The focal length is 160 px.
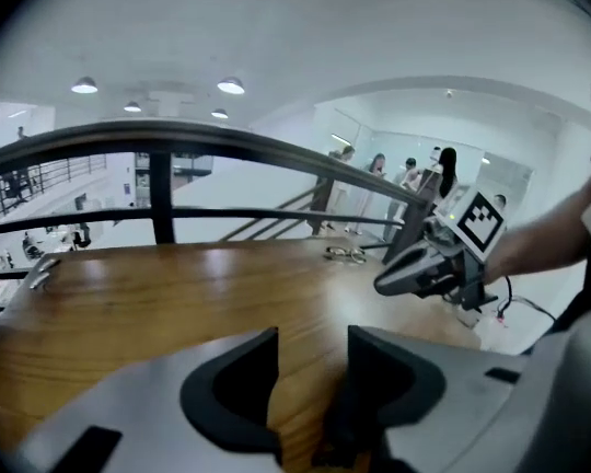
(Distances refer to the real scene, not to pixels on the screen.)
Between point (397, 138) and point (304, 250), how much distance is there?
4.027 metres

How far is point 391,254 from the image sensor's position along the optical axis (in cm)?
122.7

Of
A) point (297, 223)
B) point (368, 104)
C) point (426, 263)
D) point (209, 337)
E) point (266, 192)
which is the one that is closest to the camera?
point (426, 263)

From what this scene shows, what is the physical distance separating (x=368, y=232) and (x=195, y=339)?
12.121 ft

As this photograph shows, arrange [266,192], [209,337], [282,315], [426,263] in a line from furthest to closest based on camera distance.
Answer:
[266,192], [282,315], [209,337], [426,263]

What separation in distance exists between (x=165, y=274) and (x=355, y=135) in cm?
434.5

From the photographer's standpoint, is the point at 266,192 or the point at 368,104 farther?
the point at 368,104

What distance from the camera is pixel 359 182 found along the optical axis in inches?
26.93

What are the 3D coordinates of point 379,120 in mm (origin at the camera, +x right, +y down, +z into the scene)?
(1931, -2804, 3236)

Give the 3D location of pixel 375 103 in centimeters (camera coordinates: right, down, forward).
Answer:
(169.6, -297.9, 286.7)

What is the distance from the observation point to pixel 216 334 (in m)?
0.200

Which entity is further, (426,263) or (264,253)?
(264,253)

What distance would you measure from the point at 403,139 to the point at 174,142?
13.467ft

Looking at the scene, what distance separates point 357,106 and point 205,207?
3985 millimetres

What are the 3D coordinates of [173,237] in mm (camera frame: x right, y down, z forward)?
(-359, -3, 433)

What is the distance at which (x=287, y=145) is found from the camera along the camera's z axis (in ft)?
1.576

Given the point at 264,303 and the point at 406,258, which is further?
the point at 264,303

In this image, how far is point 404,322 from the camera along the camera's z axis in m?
0.284

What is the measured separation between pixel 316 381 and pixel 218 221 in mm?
2035

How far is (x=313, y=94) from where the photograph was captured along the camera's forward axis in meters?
2.587

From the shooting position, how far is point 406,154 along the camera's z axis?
2856 mm

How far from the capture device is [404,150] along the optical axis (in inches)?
113.90

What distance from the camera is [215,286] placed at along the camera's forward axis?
0.932 feet
